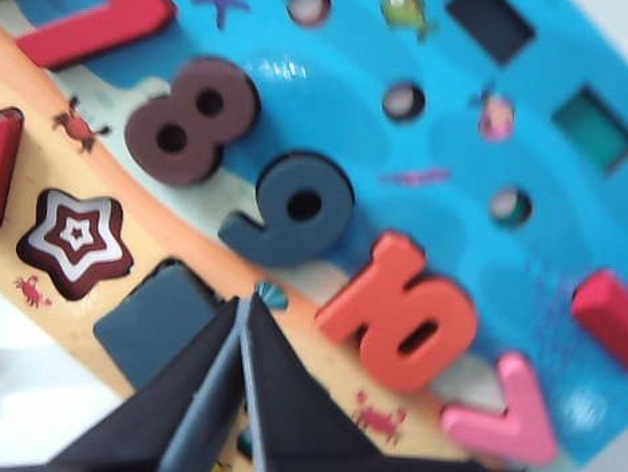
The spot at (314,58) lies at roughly 17.9cm from the camera.
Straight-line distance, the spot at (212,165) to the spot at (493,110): 8.6cm.
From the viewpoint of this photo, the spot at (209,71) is 17.2cm away.
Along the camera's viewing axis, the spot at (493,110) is 18.4cm out.
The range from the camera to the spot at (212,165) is 17.8cm.
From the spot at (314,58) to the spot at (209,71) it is 3.1cm.
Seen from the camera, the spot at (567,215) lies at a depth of 19.1cm.
